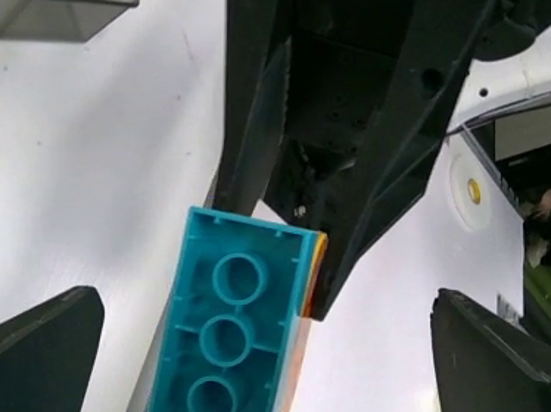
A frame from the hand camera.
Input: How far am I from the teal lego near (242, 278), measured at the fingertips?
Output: About 7 mm straight-line.
